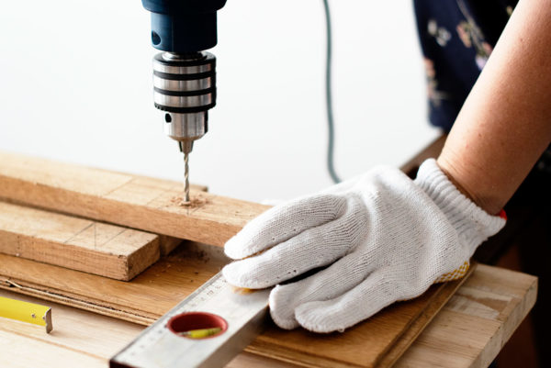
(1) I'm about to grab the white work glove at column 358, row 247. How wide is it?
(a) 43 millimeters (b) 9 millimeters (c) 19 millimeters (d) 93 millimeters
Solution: d
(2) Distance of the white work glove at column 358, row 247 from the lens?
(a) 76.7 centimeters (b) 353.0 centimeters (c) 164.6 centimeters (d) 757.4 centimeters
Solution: a
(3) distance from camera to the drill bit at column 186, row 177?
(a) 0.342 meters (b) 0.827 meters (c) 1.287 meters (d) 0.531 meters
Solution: b
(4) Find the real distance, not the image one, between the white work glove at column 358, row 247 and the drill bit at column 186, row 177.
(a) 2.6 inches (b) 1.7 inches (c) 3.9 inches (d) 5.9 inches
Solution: d
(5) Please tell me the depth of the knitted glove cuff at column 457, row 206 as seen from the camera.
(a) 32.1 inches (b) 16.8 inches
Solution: a
